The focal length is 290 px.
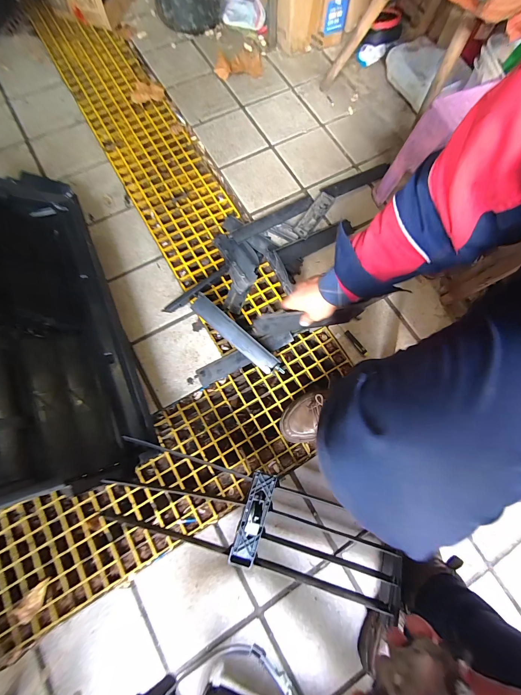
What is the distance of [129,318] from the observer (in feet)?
2.76

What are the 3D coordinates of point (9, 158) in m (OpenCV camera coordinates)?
(-0.885, -0.671, 1.099)

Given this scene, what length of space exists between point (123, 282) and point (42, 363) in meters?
0.31

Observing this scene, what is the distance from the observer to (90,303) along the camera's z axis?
2.575 ft

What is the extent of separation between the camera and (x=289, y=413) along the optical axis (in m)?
0.70

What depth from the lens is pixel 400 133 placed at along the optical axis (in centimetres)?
106.3

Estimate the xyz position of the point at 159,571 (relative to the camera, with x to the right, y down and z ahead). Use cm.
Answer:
(-22.4, 50.6, 64.1)

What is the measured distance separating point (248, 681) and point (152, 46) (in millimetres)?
2097

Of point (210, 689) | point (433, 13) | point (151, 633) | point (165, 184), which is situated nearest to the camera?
point (210, 689)

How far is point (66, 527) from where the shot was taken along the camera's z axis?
682 millimetres

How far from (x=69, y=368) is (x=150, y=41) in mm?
1412

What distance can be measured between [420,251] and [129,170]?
3.379 feet

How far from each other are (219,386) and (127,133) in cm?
98.6

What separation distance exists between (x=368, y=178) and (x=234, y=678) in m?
1.42

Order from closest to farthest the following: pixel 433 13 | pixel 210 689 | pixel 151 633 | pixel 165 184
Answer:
pixel 210 689, pixel 151 633, pixel 165 184, pixel 433 13

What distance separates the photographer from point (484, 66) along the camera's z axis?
2.737 feet

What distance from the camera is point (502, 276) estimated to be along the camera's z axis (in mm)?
666

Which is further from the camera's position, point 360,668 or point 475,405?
point 360,668

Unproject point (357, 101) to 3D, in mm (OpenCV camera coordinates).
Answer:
(377, -931, 1101)

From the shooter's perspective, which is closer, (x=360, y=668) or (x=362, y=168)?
(x=360, y=668)

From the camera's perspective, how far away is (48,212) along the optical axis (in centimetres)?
88.0

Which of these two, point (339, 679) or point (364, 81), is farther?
point (364, 81)

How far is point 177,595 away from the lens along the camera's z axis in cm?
62.8
